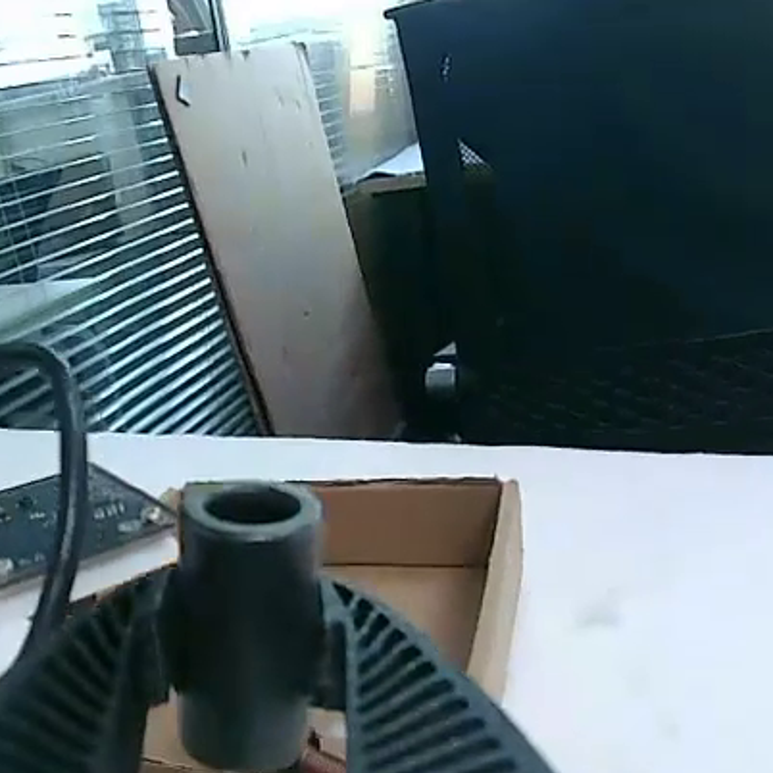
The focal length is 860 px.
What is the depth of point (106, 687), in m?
0.10
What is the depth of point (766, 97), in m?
0.57
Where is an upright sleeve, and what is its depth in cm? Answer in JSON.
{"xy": [249, 548], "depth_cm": 11.0}
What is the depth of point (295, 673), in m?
0.12
